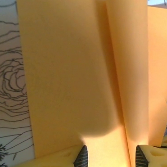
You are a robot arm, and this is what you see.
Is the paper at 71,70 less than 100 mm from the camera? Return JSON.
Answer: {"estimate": true}
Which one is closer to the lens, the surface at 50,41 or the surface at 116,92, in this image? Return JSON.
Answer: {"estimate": "surface at 50,41"}
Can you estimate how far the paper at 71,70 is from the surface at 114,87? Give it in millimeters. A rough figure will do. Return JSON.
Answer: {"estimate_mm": 27}
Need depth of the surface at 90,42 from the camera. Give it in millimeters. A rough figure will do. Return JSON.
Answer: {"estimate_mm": 73}
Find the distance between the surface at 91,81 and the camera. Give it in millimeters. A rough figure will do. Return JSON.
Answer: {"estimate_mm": 80}
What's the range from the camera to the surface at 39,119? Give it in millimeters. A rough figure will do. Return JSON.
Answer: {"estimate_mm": 73}
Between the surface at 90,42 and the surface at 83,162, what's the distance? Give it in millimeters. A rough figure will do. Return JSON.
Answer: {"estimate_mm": 58}
